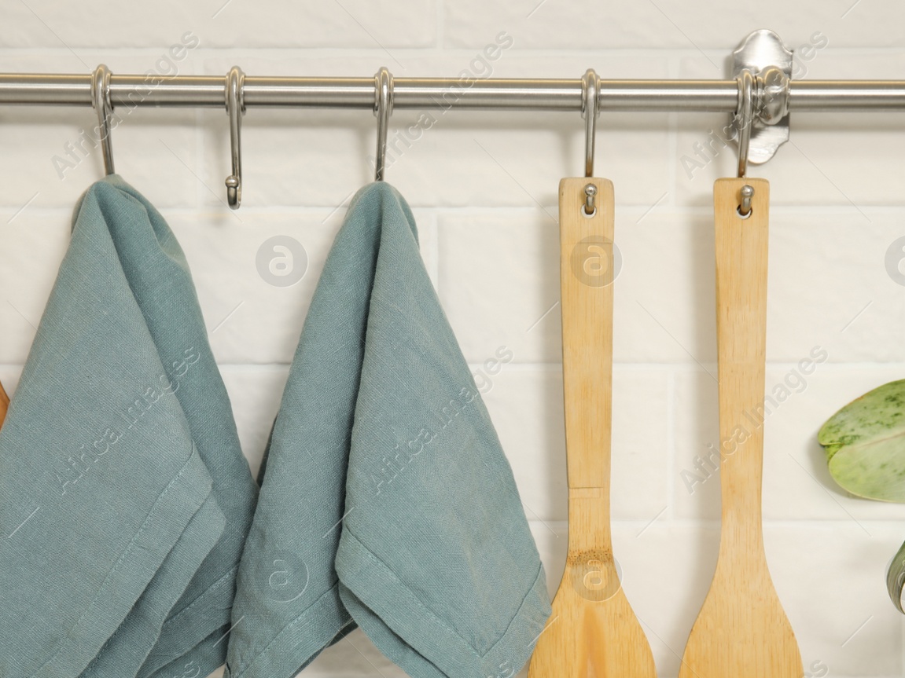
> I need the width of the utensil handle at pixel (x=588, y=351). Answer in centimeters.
2.5 centimeters
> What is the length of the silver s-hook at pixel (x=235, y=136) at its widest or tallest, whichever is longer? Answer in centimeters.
7.0 centimeters
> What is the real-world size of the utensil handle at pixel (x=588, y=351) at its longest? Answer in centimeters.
18.4 centimeters
